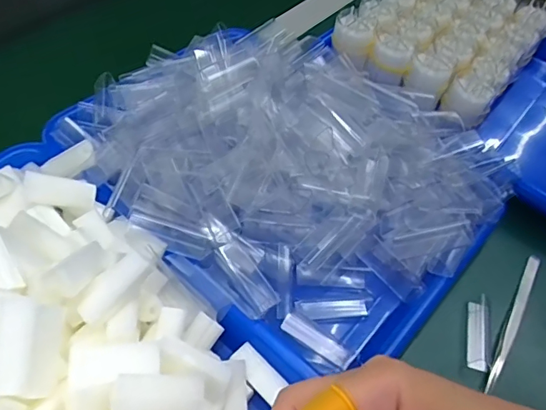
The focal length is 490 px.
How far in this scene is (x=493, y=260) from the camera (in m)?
0.43

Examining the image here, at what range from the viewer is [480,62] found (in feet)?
1.52

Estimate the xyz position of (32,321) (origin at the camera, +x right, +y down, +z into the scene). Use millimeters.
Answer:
(-118, 57, 238)

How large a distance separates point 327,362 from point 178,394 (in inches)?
4.79

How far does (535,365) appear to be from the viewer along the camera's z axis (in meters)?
0.36

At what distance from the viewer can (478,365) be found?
0.35 meters

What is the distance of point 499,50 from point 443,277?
0.26 metres

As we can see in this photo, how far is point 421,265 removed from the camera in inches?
14.35

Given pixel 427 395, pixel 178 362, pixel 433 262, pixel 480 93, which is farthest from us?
pixel 480 93

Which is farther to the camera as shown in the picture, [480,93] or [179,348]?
[480,93]

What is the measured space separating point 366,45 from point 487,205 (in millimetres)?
199

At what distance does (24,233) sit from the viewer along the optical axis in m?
0.30

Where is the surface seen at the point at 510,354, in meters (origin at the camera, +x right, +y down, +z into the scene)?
(0.175, 0.110, 0.359)

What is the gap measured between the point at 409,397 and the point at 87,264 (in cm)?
18.8

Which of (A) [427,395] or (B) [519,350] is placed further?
(B) [519,350]

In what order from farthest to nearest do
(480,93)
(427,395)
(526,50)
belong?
(526,50), (480,93), (427,395)

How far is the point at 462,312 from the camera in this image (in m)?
0.38

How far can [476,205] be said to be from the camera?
0.38m

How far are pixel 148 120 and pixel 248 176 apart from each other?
93 millimetres

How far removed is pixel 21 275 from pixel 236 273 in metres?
0.14

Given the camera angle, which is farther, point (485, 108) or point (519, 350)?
point (485, 108)

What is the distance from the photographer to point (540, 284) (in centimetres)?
39.3

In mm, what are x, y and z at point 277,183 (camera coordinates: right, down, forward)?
(4, -17, 381)
